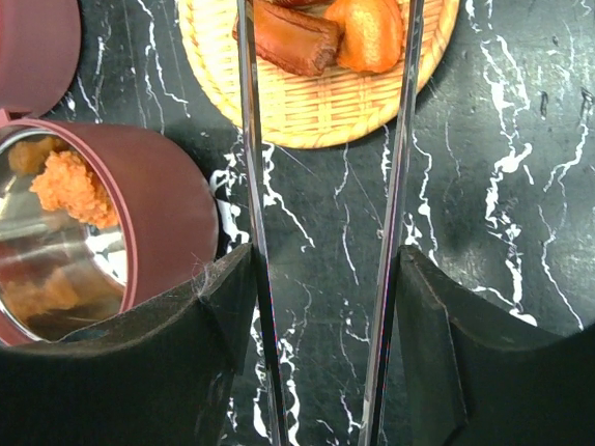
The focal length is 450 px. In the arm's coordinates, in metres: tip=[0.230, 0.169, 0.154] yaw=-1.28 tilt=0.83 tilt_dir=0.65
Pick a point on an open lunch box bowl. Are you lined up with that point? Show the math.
Open lunch box bowl: at (167, 207)
Where the gripper would land if lowered straight down: (413, 206)
Offset right in the image ≈ -0.131 m
Offset up in the image ≈ 0.002 m
Image right, in the arm's axes = (cos(yaw), sin(yaw)) = (cos(-1.28), sin(-1.28)) = (0.287, -0.958)
Image up, in the arm's axes = (-sin(yaw), cos(yaw)) = (0.958, 0.287)
Move = offset right * image right + offset up * image up = -0.131 * (0.287, -0.958) + 0.002 * (0.958, 0.287) = (-0.036, 0.126) m
New position = tip + move = (0.230, 0.169) + (-0.036, 0.126) = (0.194, 0.295) m
Length of the move = sqrt((-0.036)^2 + 0.126^2) = 0.131 m
Lined up (within 0.02 m)? 0.131 >= 0.02, so no
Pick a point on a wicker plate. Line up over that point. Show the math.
Wicker plate: at (322, 114)
Where the gripper would land if lowered straight down: (413, 206)
Offset right in the image ≈ -0.052 m
Offset up in the image ≈ 0.057 m
Image right, in the arm's axes = (cos(yaw), sin(yaw)) = (cos(-1.28), sin(-1.28)) = (0.287, -0.958)
Image up, in the arm's axes = (-sin(yaw), cos(yaw)) = (0.958, 0.287)
Move = offset right * image right + offset up * image up = -0.052 * (0.287, -0.958) + 0.057 * (0.958, 0.287) = (0.040, 0.066) m
New position = tip + move = (0.230, 0.169) + (0.040, 0.066) = (0.270, 0.235) m
Length of the move = sqrt(0.040^2 + 0.066^2) = 0.077 m
Lined up already (within 0.02 m)? 0.077 >= 0.02, so no
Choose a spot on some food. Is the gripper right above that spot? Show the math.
Food: at (370, 26)
Where the gripper would land if lowered straight down: (413, 206)
Offset right in the image ≈ -0.017 m
Offset up in the image ≈ 0.101 m
Image right, in the arm's axes = (cos(yaw), sin(yaw)) = (cos(-1.28), sin(-1.28)) = (0.287, -0.958)
Image up, in the arm's axes = (-sin(yaw), cos(yaw)) = (0.958, 0.287)
Move = offset right * image right + offset up * image up = -0.017 * (0.287, -0.958) + 0.101 * (0.958, 0.287) = (0.092, 0.045) m
New position = tip + move = (0.230, 0.169) + (0.092, 0.045) = (0.322, 0.214) m
Length of the move = sqrt(0.092^2 + 0.045^2) = 0.102 m
Lined up (within 0.02 m)? 0.102 >= 0.02, so no
